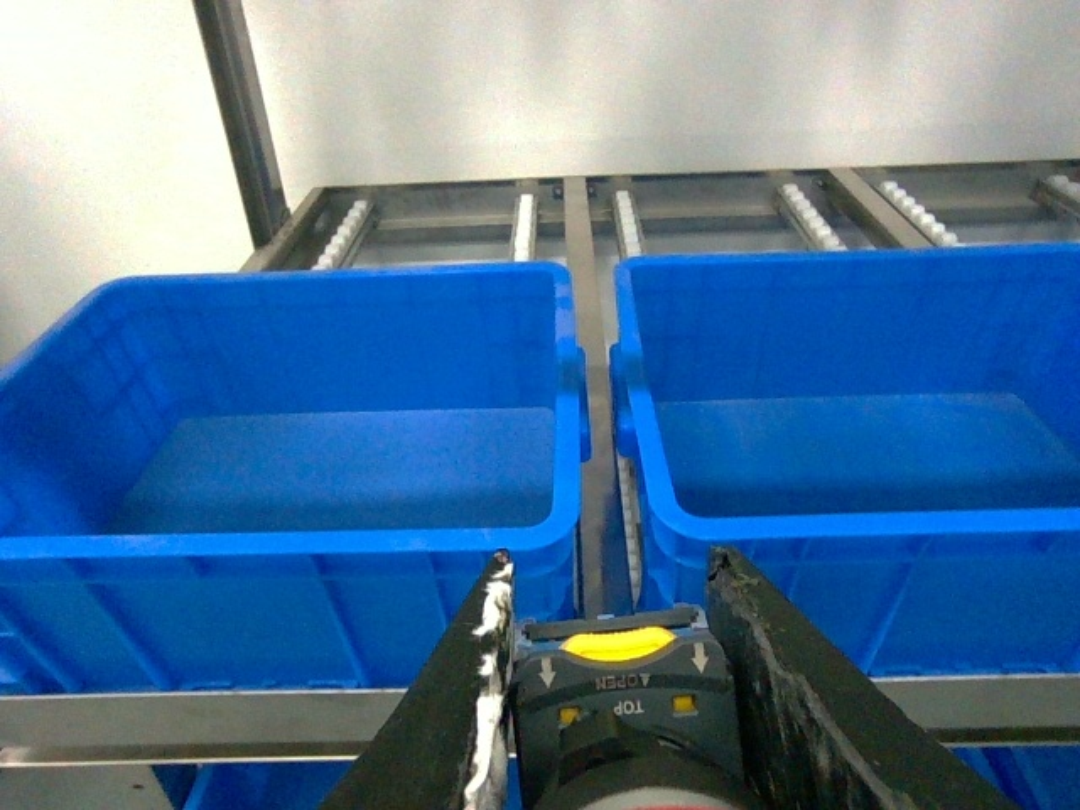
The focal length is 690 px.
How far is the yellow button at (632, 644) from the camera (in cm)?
9.0
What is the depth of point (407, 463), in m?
0.62
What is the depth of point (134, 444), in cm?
61.4
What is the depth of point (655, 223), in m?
1.20
